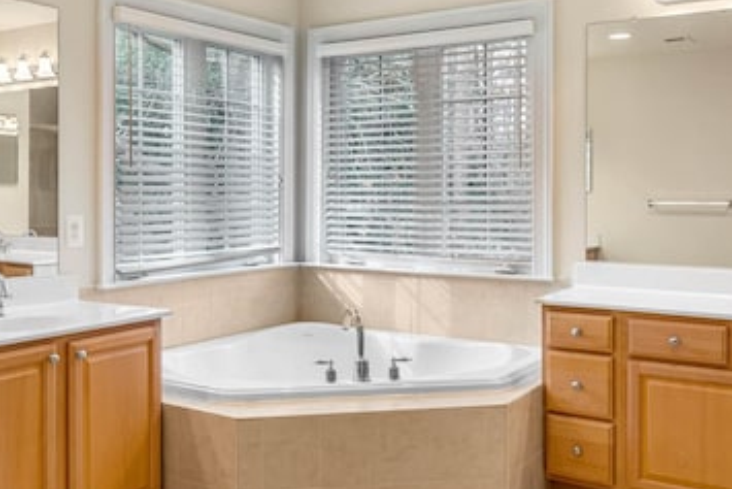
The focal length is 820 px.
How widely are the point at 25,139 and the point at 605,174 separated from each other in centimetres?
250

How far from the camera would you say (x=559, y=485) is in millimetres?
3551

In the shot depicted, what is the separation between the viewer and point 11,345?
2501 mm

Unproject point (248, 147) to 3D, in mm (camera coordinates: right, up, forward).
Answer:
(-632, 520, 4346)

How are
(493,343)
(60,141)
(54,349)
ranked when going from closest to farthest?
(54,349) < (60,141) < (493,343)

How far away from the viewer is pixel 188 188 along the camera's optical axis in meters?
3.97

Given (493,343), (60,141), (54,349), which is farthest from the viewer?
(493,343)

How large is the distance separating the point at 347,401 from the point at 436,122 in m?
1.74

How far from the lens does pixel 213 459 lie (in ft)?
9.76

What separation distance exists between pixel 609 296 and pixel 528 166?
2.58ft

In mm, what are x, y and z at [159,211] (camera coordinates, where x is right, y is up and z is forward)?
(-973, 155, 3803)

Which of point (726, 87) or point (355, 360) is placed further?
point (355, 360)

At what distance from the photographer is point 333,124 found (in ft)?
15.1

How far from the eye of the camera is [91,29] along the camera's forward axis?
11.1 feet

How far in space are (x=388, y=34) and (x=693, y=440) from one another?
2415 mm

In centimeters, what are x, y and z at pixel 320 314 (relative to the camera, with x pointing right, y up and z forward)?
(-26, -39, 464)

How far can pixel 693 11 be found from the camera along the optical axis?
11.7ft

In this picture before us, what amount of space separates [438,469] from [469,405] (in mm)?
259

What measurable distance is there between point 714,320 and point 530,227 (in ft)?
3.54

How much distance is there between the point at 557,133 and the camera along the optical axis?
3.91 meters

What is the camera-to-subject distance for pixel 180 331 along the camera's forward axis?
3.92 metres

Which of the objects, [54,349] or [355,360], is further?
[355,360]
